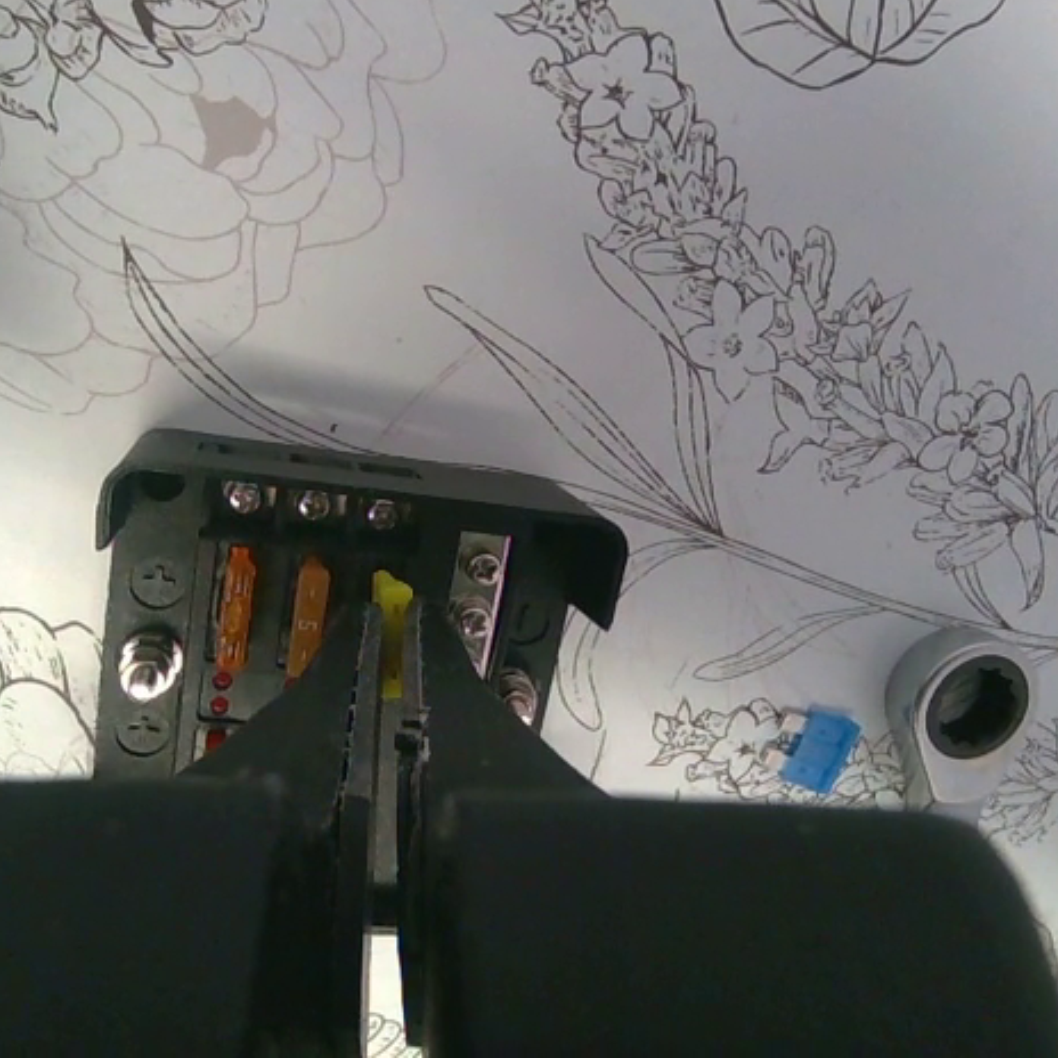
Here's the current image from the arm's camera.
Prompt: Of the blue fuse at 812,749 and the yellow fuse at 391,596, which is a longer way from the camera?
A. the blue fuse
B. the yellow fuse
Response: A

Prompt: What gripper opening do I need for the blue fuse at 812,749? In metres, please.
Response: 0.016 metres.

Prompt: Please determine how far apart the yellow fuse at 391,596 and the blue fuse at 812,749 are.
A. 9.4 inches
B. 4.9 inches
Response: B

